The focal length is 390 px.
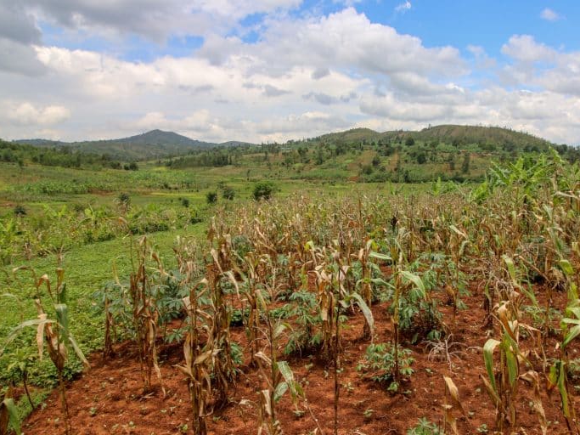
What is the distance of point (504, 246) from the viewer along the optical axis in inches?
160

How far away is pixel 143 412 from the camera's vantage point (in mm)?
3067

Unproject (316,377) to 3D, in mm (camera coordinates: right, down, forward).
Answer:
(229, 1340, 3283)

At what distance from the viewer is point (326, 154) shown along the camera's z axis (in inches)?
2790

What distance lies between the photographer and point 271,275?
5.19m

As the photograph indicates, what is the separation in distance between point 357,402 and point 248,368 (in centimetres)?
106

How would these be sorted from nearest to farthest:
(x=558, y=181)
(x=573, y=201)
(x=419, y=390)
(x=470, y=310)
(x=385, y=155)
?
(x=419, y=390) → (x=470, y=310) → (x=573, y=201) → (x=558, y=181) → (x=385, y=155)

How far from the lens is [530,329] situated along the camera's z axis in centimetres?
200

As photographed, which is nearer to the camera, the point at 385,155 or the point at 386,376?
the point at 386,376

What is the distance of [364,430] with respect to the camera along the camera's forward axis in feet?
8.49

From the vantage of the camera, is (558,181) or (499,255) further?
(558,181)

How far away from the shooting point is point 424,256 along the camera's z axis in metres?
4.42

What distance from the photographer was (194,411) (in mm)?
2389

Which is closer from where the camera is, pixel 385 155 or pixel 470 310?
pixel 470 310

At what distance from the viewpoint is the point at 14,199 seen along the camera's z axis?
3450cm

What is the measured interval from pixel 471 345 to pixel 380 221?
4.09 m

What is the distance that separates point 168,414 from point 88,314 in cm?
269

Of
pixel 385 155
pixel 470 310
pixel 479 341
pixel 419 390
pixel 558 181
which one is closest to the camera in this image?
pixel 419 390

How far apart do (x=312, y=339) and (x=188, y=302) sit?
1.16 m

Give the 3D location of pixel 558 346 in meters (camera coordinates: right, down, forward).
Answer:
(1.55, 0.74, 2.15)

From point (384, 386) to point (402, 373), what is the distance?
0.60 ft

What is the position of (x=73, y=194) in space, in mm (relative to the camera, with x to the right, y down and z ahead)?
(-21236, -2308, 40878)

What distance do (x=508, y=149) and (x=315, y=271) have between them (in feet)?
267
